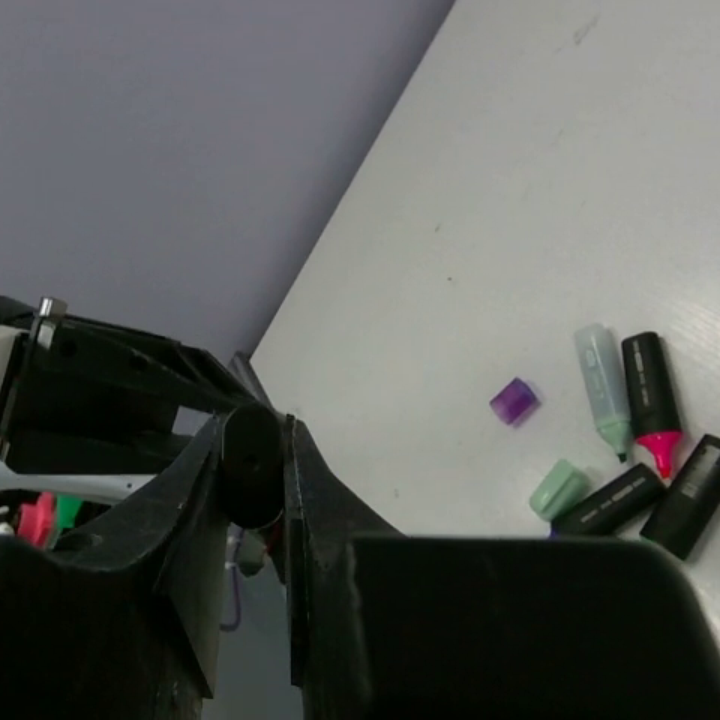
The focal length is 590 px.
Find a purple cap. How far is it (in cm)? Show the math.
Location: (515, 401)
Edge pixels: (499, 417), (529, 387)
Size in pixels = √((529 − 499)² + (417 − 387)²) = 42 px
Real size ≈ 3.3 cm
Distance from the camera = focal length × real size ÷ size in pixels = 590 × 3.3 ÷ 42 = 46.4 cm
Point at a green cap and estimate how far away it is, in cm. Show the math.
Location: (564, 486)
Edge pixels: (540, 517), (577, 470)
Size in pixels = √((577 − 540)² + (517 − 470)²) = 60 px
Real size ≈ 4.2 cm
Distance from the camera = focal length × real size ÷ size in pixels = 590 × 4.2 ÷ 60 = 41.3 cm
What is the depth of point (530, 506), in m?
0.426
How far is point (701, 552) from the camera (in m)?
0.340
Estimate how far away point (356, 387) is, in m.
0.666
